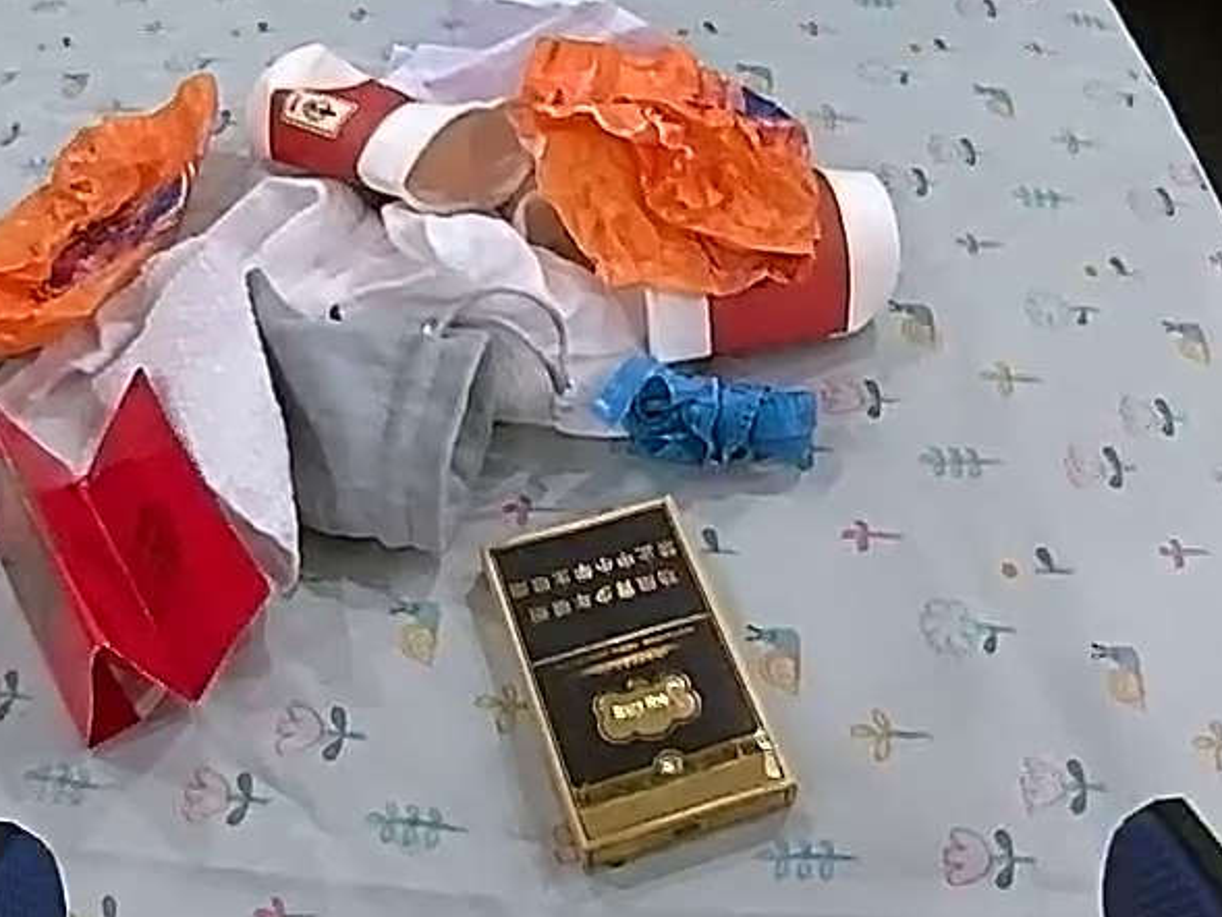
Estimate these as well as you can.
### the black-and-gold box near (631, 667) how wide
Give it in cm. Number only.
5.5

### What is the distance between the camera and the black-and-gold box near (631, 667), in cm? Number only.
32.5

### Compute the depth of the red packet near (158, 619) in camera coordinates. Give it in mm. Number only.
344

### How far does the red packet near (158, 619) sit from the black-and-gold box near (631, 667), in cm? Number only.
13.3

